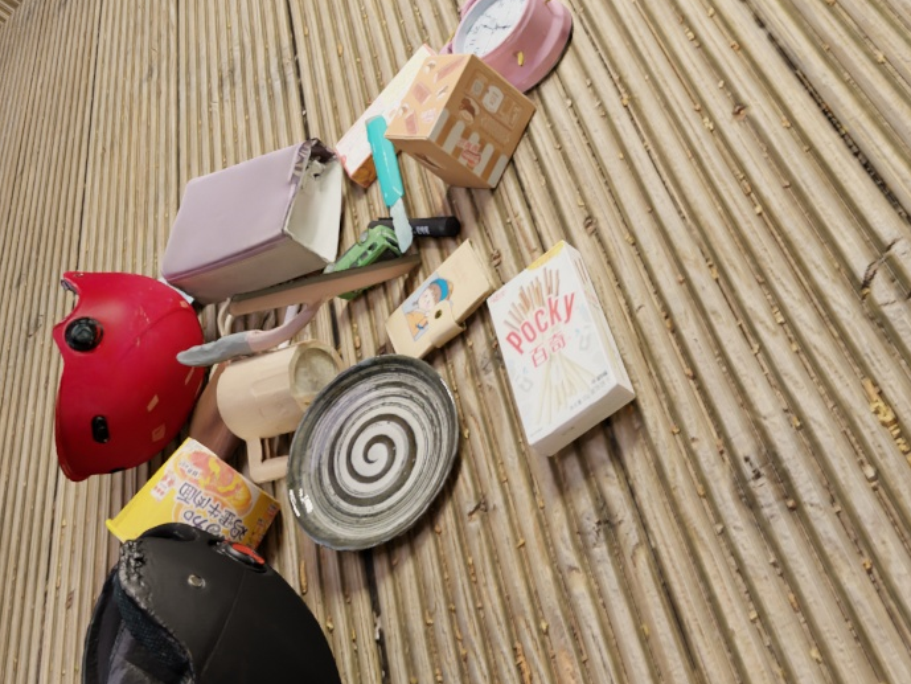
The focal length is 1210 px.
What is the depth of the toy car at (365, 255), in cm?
120.3
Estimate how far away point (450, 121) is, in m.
1.115
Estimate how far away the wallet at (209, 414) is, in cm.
126.0
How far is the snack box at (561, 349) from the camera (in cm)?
93.1
